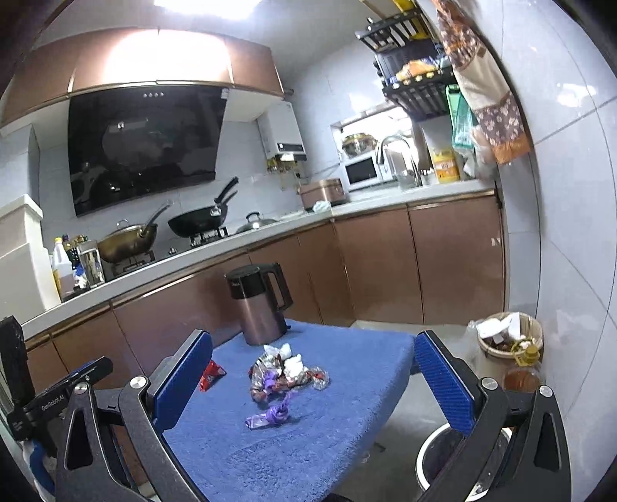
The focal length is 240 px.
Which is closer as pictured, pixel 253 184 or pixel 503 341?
pixel 503 341

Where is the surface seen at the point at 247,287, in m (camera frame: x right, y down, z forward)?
(-0.196, 0.073, 0.692)

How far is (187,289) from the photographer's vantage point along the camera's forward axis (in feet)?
2.369

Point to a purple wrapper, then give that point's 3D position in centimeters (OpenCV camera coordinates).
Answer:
(269, 415), at (-8.0, 28.3, 37.1)

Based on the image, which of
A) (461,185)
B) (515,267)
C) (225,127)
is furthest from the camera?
(225,127)

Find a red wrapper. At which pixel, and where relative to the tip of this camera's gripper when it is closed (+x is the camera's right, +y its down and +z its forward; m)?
(211,373), offset (-0.271, 0.258, 0.413)

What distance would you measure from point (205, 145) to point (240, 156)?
42.1cm

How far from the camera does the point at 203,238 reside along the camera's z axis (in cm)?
109.5

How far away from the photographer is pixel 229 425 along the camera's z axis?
38.2cm

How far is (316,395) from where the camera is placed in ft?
1.434

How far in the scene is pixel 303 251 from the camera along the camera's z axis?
1161 millimetres

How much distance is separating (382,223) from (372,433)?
3.296 ft

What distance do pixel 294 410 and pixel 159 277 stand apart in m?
0.568

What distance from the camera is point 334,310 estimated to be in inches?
51.87

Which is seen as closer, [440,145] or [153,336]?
[153,336]

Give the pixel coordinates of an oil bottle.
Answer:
(522, 370)

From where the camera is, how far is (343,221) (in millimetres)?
1308

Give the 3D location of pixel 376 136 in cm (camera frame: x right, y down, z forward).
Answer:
(49.3, -97.7, 162.0)

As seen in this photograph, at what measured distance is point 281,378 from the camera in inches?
18.58

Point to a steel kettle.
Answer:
(260, 304)

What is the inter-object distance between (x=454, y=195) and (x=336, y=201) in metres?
0.889

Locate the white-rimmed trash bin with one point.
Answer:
(435, 459)
